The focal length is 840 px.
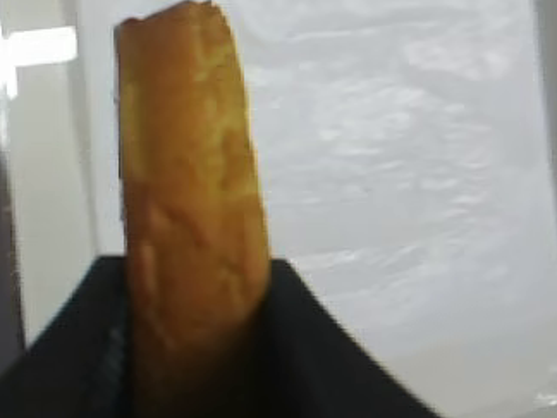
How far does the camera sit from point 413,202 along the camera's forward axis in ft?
1.143

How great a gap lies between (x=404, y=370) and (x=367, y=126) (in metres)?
0.098

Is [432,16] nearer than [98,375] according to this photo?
No

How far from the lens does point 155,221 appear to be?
0.101 m

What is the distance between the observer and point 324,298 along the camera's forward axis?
0.332m

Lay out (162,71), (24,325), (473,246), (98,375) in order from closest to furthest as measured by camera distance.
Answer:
1. (98,375)
2. (162,71)
3. (24,325)
4. (473,246)

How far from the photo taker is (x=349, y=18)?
331mm

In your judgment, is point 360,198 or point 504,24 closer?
point 360,198

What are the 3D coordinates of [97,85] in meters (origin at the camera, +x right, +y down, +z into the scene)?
(-0.063, -0.043, 0.286)

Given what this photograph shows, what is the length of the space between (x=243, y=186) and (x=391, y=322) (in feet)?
0.822

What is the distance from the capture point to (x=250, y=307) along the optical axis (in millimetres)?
104

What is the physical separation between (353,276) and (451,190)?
57 millimetres

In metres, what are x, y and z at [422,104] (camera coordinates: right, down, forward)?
(0.058, -0.043, 0.348)

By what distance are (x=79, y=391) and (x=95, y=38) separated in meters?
0.222

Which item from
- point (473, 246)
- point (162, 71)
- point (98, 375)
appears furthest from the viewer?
point (473, 246)

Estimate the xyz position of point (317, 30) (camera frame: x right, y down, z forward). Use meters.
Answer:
(0.015, -0.069, 0.325)

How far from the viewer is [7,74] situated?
27.1 centimetres

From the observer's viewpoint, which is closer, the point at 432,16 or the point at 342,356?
the point at 342,356

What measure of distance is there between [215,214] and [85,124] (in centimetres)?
19.4

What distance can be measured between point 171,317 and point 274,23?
0.230 meters

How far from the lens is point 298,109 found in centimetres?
32.3

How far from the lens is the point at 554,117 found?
378 mm

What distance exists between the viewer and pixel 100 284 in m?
0.106
